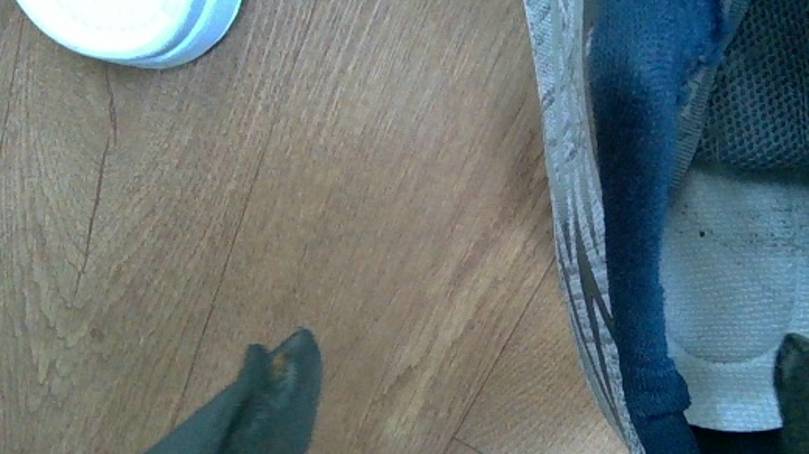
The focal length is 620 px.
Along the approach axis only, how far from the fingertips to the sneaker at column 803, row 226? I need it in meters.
0.036 meters
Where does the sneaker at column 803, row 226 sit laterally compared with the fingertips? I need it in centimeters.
Right 5.9 centimeters
